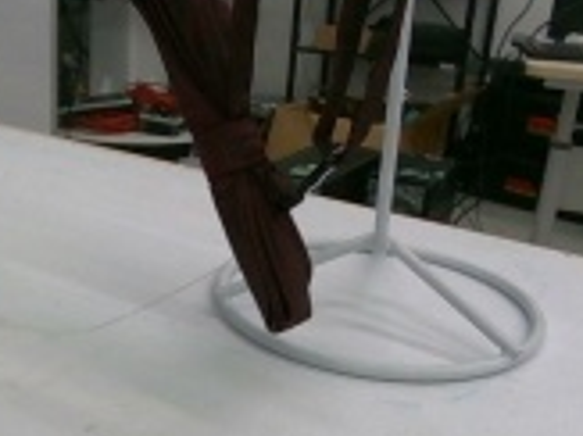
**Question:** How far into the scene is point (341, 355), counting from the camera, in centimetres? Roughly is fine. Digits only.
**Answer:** 29

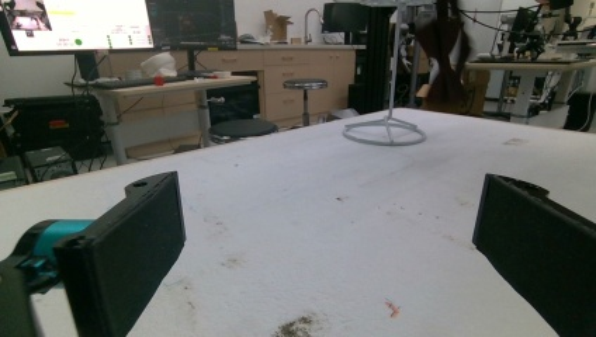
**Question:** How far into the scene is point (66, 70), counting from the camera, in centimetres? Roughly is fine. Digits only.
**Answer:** 239

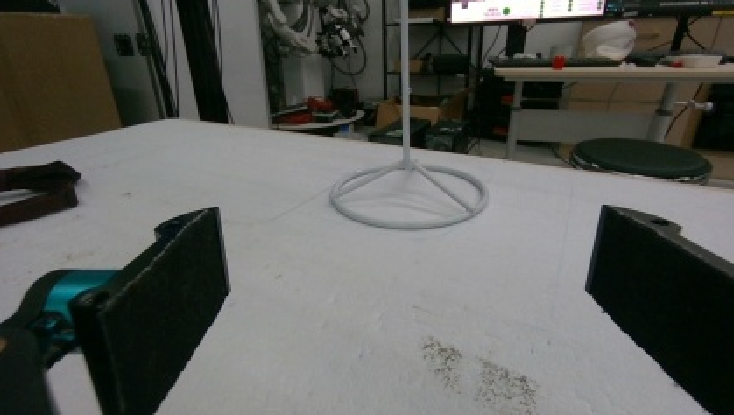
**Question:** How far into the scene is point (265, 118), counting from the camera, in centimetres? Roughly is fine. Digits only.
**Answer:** 286

